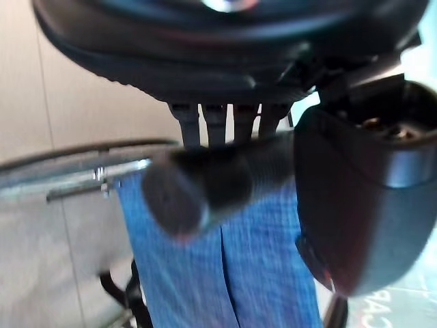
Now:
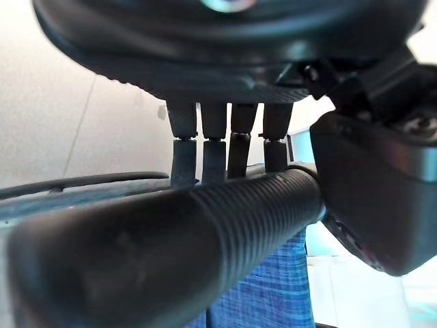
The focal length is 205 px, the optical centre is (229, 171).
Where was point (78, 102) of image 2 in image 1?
[30, 60]
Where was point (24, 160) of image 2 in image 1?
[7, 142]
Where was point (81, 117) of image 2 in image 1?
[42, 78]
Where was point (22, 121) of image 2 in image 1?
out of view
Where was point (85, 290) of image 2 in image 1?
on the gripper
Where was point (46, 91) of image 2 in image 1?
out of view
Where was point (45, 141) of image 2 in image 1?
[17, 116]
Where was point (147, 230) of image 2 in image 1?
on the gripper
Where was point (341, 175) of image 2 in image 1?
on the gripper
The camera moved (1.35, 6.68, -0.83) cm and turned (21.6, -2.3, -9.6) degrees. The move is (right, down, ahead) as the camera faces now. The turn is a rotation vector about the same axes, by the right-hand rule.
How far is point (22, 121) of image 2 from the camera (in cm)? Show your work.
Same point in image 1: out of view, so can't triangulate
Depth by eye ≈ 57.4 cm
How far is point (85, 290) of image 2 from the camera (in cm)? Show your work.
Same point in image 1: it moves with the camera, so can't triangulate
Depth by eye ≈ 3.3 cm
